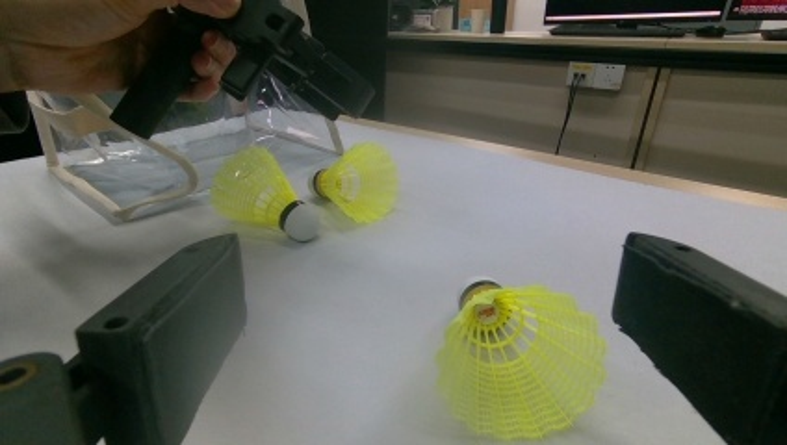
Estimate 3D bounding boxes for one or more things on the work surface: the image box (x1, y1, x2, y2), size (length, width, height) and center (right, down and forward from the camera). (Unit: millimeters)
1. yellow shuttlecock: [438, 280, 605, 439], [62, 61, 46], [57, 53, 174] mm

